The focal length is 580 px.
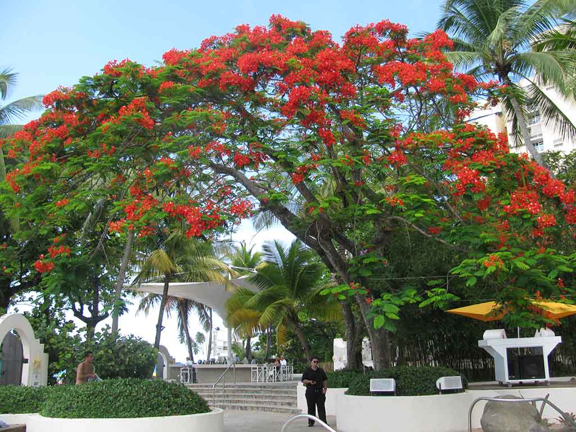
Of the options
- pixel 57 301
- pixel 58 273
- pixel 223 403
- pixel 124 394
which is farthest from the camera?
pixel 223 403

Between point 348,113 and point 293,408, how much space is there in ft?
30.3

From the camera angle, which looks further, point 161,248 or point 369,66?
point 161,248

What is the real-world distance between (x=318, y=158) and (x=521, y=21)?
31.3 ft

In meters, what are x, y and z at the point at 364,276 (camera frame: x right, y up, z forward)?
(1.46, -1.16, 11.13)

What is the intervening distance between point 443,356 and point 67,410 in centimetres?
1152

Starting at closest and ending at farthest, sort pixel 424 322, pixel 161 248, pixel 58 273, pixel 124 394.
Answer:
pixel 124 394 → pixel 58 273 → pixel 424 322 → pixel 161 248

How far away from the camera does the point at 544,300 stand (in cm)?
1034

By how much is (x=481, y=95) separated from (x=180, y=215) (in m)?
7.00

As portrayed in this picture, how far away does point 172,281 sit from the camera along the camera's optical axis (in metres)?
29.2

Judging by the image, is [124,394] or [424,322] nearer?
[124,394]

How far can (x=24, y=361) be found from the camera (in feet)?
39.3

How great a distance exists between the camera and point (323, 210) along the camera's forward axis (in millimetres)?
10578

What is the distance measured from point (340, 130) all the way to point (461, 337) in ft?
26.6

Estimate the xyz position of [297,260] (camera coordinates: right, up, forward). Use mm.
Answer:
(342, -1647, 21359)

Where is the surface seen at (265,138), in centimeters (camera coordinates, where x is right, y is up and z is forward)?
(-43, 151, 1130)

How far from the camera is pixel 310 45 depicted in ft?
39.9

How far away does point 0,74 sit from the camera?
24000 mm

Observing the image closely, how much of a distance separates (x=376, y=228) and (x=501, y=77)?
8272 mm

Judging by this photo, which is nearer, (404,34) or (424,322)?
(404,34)

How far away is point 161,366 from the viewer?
88.7 ft

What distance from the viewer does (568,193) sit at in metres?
9.78

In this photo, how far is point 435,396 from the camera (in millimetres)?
10758
